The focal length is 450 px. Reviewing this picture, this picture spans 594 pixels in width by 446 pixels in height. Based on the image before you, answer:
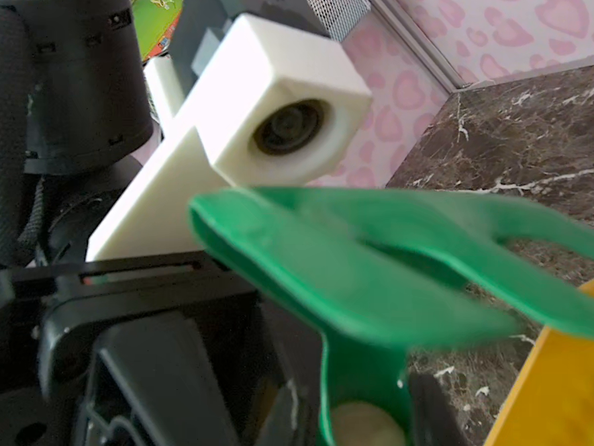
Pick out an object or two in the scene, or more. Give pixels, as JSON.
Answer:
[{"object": "green tines", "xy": [400, 252]}]

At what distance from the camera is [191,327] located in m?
0.119

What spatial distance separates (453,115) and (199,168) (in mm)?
718

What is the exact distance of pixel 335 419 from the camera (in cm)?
8.2

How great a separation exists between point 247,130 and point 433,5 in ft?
2.409

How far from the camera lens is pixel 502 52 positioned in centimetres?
68.0

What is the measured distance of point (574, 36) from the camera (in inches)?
21.70

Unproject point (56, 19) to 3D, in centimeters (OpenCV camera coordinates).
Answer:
(-7.7, -6.2, 14.6)

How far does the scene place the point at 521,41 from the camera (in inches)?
24.84

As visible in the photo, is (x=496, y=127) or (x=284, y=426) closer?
(x=284, y=426)

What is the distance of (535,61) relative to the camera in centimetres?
64.5

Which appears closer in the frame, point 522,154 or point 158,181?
point 158,181

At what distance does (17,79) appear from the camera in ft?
0.496

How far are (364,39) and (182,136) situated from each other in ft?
2.470

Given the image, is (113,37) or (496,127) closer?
(113,37)

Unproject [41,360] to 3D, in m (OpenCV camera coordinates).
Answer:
(-0.058, 0.029, 0.117)

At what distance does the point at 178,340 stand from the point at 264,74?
6.3 centimetres

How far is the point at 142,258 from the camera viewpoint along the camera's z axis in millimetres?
134
